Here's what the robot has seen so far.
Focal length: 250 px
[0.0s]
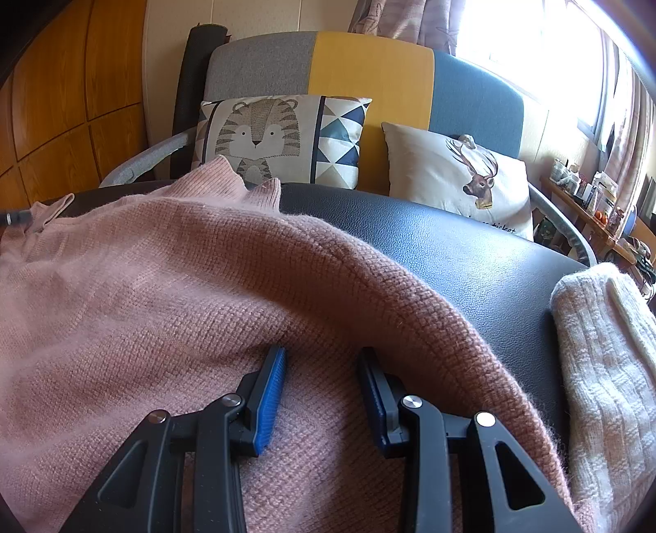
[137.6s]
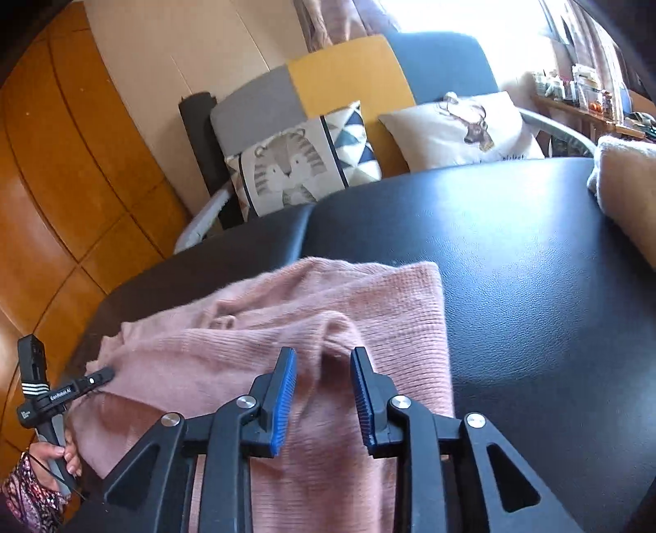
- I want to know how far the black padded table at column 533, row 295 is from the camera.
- I'd estimate 17.1 centimeters.
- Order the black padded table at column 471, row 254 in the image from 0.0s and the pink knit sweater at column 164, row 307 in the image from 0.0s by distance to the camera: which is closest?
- Looks like the pink knit sweater.
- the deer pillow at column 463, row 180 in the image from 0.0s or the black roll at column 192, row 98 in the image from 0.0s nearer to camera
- Should be the deer pillow.
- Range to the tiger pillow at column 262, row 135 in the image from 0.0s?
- Roughly 57.8 centimeters from the viewpoint.
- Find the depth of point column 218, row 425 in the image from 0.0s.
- Approximately 6.6 centimeters.
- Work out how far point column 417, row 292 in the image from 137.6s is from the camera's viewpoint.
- About 18.7 centimeters.
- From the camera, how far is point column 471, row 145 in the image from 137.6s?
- Its depth is about 58.0 centimeters.
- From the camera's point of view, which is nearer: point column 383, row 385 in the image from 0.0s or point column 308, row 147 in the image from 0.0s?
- Point column 383, row 385 in the image from 0.0s, by the look of it.
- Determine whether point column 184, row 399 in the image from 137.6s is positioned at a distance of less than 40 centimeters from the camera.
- Yes.
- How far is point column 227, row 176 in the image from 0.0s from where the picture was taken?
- About 22.1 centimeters from the camera.
